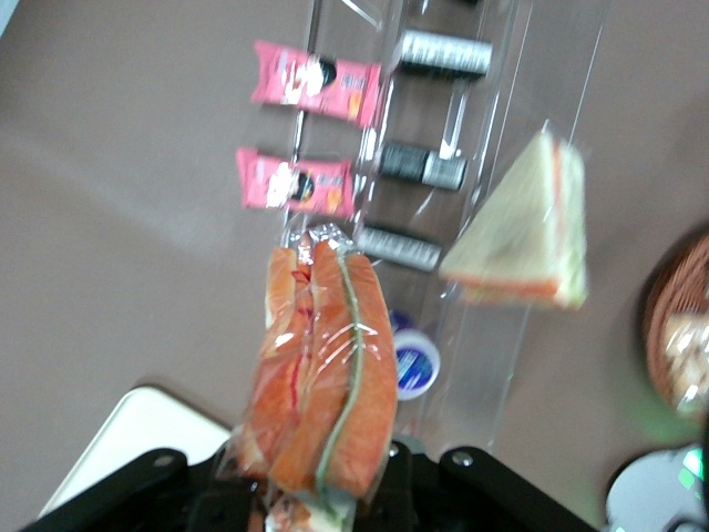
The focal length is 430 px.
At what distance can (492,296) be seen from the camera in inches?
13.25

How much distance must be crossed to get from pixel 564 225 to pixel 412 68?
176mm

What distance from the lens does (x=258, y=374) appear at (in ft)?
0.40

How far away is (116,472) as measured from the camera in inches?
3.64

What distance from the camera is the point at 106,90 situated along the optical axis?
0.46 m

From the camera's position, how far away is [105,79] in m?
0.46

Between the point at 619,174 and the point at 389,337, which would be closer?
the point at 389,337

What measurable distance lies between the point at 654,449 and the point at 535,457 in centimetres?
17.8

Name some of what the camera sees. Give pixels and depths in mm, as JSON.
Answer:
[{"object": "sandwich", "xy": [326, 366], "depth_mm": 113}, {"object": "tray", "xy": [129, 439], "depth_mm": 552}]

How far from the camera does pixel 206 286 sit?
0.52 m

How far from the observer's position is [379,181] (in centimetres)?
49.7

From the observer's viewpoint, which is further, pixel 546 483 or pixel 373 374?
pixel 546 483

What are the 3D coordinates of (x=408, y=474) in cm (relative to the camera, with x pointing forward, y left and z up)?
(9.7, -1.1, -4.7)

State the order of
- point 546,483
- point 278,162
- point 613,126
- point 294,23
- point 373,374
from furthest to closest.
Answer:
point 546,483
point 613,126
point 294,23
point 278,162
point 373,374

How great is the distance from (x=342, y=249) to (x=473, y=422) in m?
0.51

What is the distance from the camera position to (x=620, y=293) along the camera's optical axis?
1.816ft

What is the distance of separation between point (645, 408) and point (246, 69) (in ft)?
2.25

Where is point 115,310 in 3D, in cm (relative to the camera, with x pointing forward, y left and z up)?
(51.5, 29.6, -5.4)
